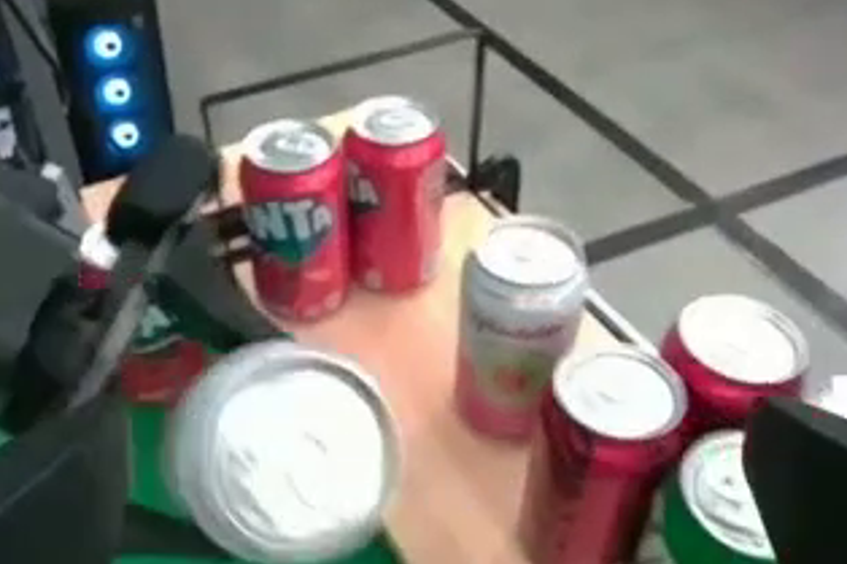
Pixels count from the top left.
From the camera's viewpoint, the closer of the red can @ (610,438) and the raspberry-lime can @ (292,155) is the red can.
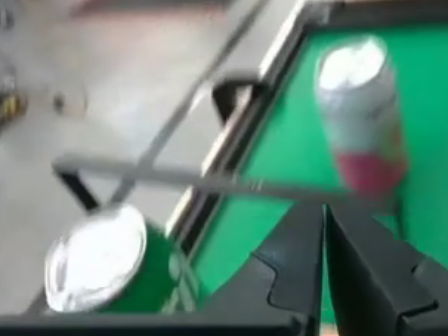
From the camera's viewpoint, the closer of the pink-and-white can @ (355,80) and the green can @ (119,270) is the green can.
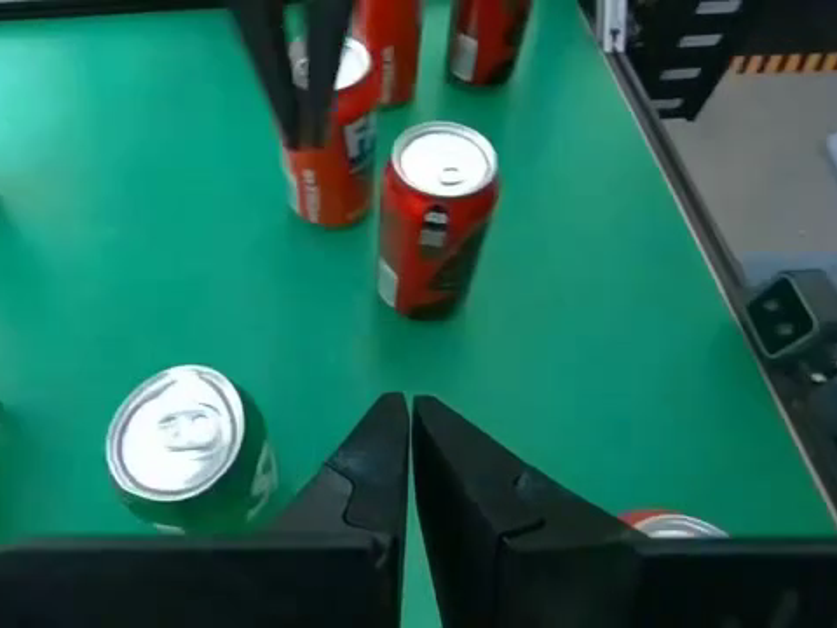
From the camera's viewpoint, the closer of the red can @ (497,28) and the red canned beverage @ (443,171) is the red canned beverage.
